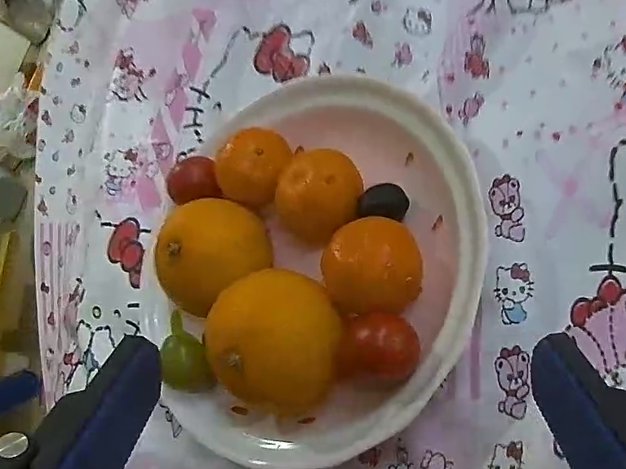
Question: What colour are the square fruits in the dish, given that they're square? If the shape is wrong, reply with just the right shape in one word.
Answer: Round

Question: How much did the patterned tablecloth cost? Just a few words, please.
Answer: Can't tell from the photo

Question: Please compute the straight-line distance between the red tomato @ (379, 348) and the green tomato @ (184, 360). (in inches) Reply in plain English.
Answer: Measured in 3D, the distance from the red tomato @ (379, 348) to the green tomato @ (184, 360) is 4.1 inches.

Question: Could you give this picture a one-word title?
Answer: Fruit

